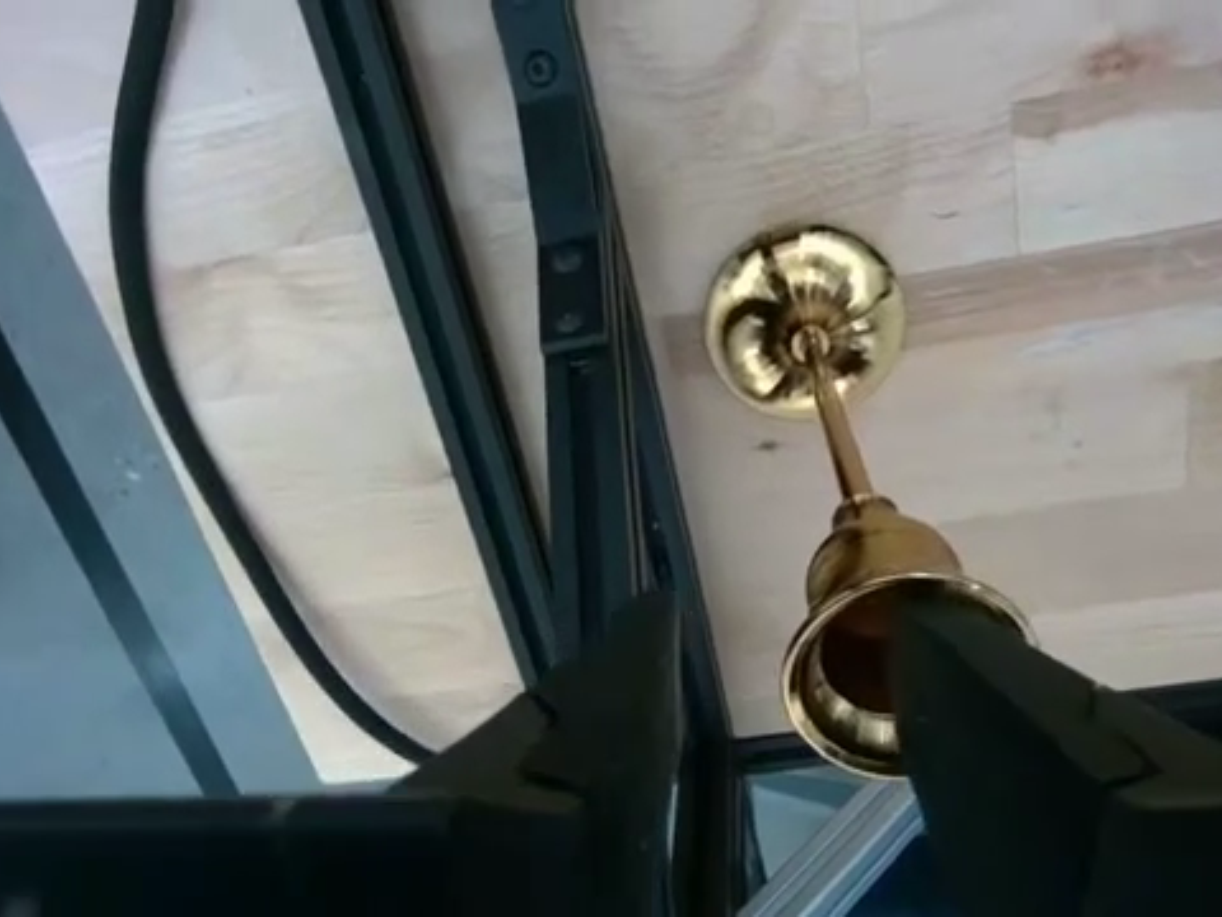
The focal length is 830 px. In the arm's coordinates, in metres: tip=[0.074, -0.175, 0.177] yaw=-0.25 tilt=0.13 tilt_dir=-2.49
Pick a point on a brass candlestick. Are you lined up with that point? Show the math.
Brass candlestick: at (808, 314)
Where the gripper would land: (774, 282)
Offset right in the picture: about 0.012 m
Offset up in the picture: about -0.009 m
Picture right, in the arm's axes = (cos(yaw), sin(yaw)) = (cos(-0.25), sin(-0.25)) = (0.969, -0.247)
Picture up, in the arm's axes = (-sin(yaw), cos(yaw)) = (0.247, 0.969)
Move = offset right * picture right + offset up * picture up = 0.012 * (0.969, -0.247) + (-0.009) * (0.247, 0.969) = (0.009, -0.012) m
Goal = tip + move = (0.074, -0.175) + (0.009, -0.012) = (0.083, -0.187) m
Length of the move = sqrt(0.009^2 + (-0.012)^2) = 0.015 m
Lined up (within 0.02 m)? 0.015 < 0.02, so yes
